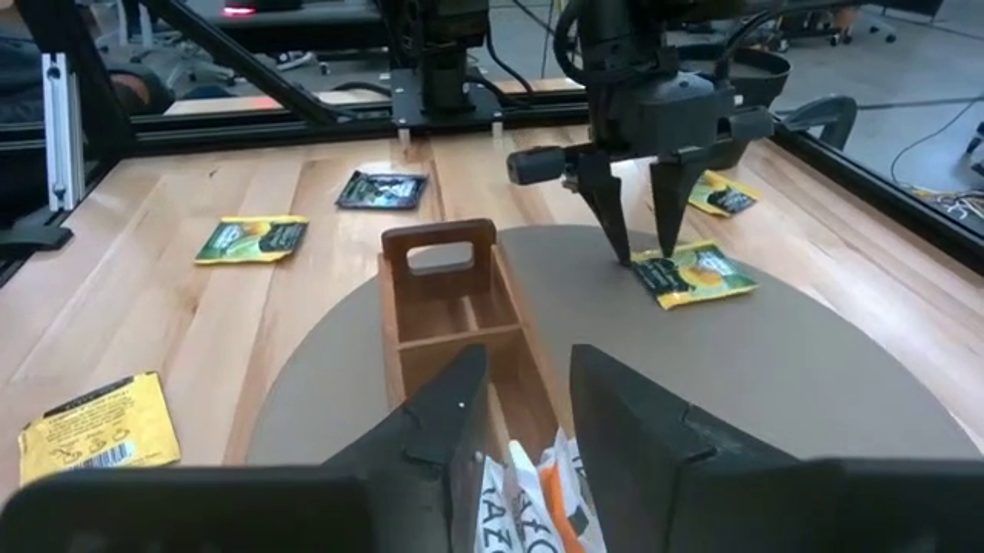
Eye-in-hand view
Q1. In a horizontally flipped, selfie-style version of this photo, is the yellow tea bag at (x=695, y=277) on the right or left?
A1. left

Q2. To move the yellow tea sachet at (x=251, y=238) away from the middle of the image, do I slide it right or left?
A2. left

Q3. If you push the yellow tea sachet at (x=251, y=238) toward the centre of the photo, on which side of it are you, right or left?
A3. left

